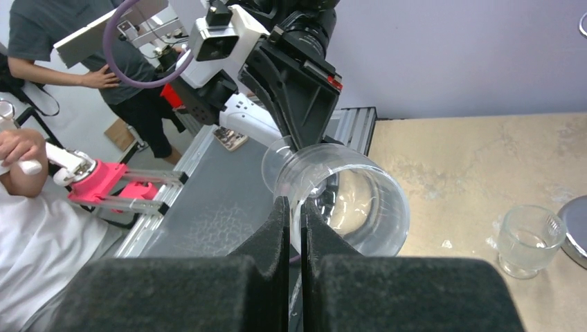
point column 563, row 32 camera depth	55.7 centimeters
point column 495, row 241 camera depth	50.8 centimeters
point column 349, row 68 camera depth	76.4 centimeters
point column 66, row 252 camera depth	89.5 centimeters
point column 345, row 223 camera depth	17.3 centimeters
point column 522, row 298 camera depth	44.5 centimeters
